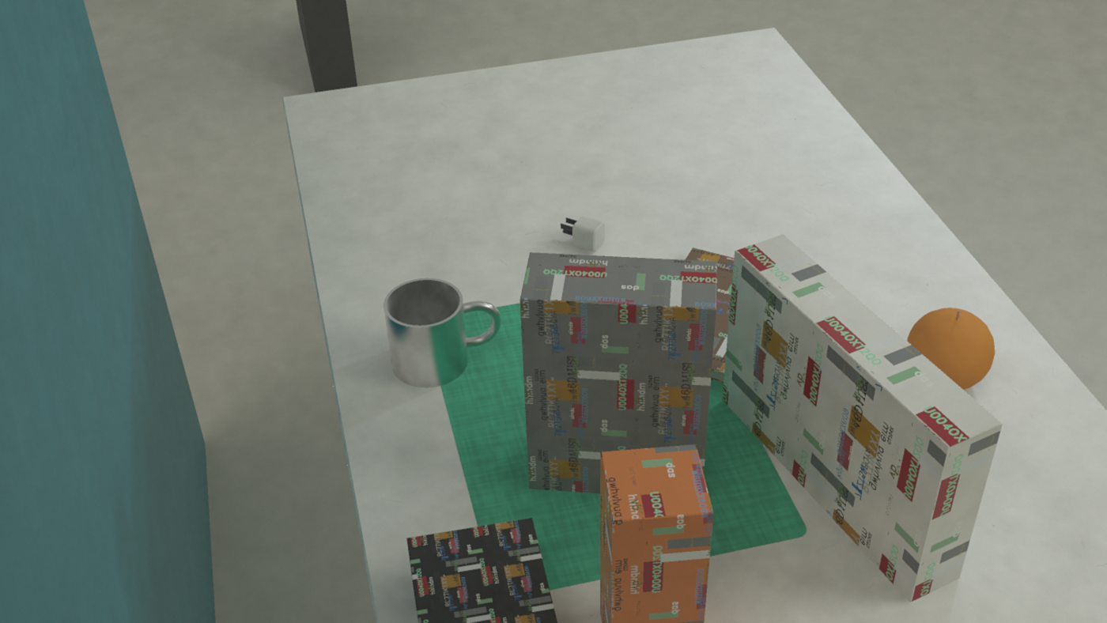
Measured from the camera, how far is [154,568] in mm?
1354

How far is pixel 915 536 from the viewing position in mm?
1003

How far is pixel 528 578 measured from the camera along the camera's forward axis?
100.5 cm

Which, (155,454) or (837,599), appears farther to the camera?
(155,454)

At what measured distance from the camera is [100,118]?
5.061 feet

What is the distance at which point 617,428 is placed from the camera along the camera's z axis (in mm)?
1087

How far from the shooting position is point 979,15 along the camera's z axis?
3.20 m

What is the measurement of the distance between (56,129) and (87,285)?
0.15 metres

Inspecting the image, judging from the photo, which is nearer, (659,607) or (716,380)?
(659,607)

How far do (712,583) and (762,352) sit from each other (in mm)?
211

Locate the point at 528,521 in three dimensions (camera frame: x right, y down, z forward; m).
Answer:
(-0.021, 0.174, 1.051)

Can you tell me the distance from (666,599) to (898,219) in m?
0.69

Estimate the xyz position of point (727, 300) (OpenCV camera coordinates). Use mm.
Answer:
(182, -12, 1334)

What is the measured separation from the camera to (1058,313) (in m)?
2.28

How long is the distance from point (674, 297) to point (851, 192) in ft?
1.90

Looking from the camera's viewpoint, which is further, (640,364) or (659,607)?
(640,364)

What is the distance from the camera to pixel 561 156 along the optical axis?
1584 millimetres

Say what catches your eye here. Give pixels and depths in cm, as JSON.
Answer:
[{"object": "box", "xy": [856, 416], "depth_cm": 102.6}]
